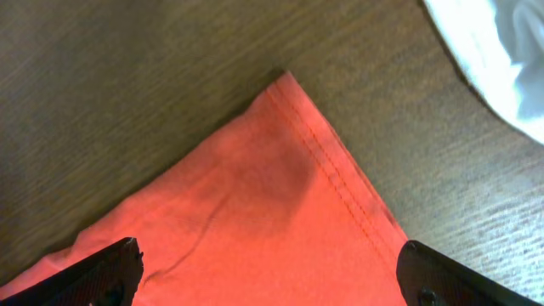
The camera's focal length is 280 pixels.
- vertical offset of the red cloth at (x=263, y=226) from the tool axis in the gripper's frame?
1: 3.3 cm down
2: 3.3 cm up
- 1
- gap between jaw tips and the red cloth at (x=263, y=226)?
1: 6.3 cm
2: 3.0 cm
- 1
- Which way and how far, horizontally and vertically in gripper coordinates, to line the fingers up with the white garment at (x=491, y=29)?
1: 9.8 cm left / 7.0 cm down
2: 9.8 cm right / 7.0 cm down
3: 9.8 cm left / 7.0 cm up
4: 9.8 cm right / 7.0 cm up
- 4
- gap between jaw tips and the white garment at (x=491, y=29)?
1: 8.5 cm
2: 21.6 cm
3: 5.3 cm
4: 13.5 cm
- 4
